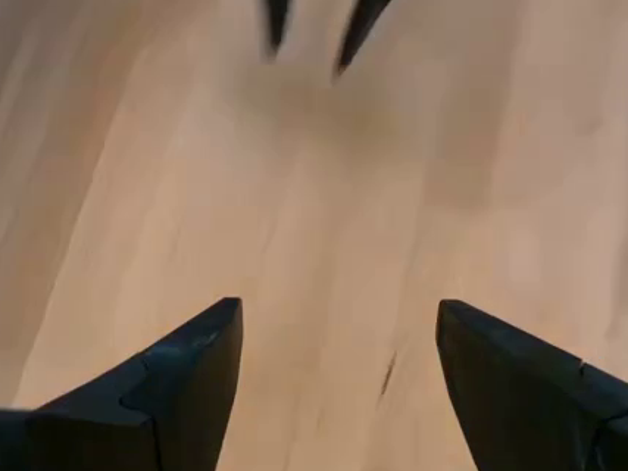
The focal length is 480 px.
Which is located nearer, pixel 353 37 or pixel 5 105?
pixel 353 37

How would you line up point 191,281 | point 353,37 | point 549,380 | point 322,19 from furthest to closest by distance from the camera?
point 322,19 > point 191,281 > point 353,37 > point 549,380

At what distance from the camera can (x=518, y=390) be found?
7.4 centimetres

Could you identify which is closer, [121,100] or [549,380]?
[549,380]

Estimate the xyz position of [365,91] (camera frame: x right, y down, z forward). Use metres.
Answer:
(0.037, -0.105, 0.353)

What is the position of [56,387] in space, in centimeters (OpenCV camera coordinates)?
(-16.8, 9.9, 29.7)

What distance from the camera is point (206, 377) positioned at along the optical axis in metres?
0.08

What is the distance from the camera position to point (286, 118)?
1.134ft

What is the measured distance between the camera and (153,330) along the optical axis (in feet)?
1.01

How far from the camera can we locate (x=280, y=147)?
1.116ft

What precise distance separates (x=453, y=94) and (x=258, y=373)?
242 mm

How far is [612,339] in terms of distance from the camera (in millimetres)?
322

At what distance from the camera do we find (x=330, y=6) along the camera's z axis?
36.7 centimetres

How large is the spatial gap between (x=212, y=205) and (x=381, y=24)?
7.42 inches

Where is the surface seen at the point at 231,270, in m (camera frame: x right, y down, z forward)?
(-0.056, 0.023, 0.320)

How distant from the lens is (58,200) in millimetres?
324

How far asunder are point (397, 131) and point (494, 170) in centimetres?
7.3

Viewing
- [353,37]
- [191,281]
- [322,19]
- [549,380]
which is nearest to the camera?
[549,380]

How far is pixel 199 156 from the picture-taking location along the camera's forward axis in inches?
13.23

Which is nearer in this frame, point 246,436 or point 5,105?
point 246,436

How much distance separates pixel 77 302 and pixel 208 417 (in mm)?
266

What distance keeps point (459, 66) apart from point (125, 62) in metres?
0.25

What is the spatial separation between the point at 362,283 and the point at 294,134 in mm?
116
